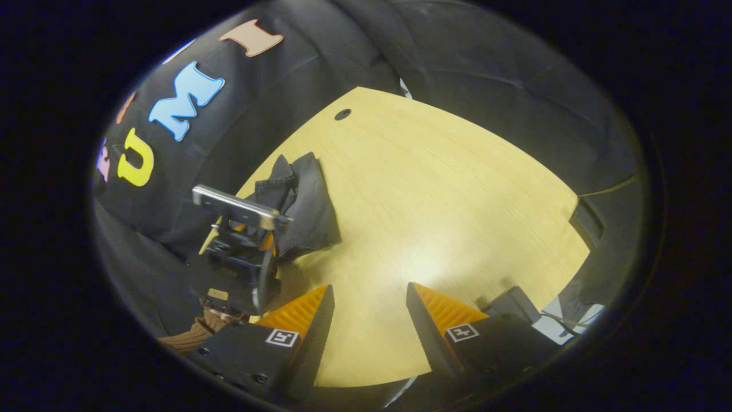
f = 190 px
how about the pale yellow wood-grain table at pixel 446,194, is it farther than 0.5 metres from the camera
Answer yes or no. No
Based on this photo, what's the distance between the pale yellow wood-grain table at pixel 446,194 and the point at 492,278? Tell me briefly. The distance is about 0.141 metres.
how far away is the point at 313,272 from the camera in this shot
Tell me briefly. Estimated at 0.289 metres.
